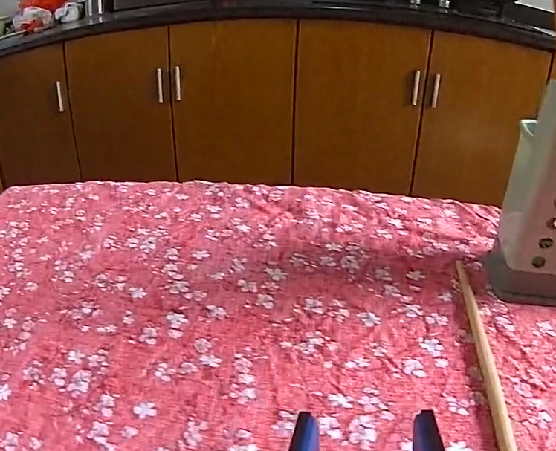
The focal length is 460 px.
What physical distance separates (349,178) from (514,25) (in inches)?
29.72

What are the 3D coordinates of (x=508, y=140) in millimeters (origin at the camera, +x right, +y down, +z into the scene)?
(722, -301, 1328)

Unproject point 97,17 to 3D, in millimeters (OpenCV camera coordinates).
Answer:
(-758, -863, 1624)

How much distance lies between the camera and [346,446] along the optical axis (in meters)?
0.181

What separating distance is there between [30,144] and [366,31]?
1.222 m

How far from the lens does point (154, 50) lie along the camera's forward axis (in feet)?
4.354

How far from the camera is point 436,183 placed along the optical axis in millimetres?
1440

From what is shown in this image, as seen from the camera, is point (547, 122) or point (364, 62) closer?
point (547, 122)

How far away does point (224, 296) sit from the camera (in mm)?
279

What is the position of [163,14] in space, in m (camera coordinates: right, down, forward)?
(-0.379, -0.667, 1.299)

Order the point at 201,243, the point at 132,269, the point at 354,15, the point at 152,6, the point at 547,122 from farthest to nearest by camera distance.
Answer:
the point at 152,6, the point at 354,15, the point at 201,243, the point at 132,269, the point at 547,122

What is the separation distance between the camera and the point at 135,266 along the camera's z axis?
310mm

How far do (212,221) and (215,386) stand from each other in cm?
16.9

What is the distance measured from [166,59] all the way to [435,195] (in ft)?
3.214

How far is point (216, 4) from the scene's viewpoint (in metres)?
1.400

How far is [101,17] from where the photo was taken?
154.9 cm

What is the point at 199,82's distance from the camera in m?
1.369

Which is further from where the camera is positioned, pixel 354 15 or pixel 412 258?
pixel 354 15

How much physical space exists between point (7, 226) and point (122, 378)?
0.249 metres

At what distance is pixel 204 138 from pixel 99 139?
38.1cm

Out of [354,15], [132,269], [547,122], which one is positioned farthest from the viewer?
[354,15]

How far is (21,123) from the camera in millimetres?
1488

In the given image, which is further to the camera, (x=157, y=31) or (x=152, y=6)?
(x=152, y=6)
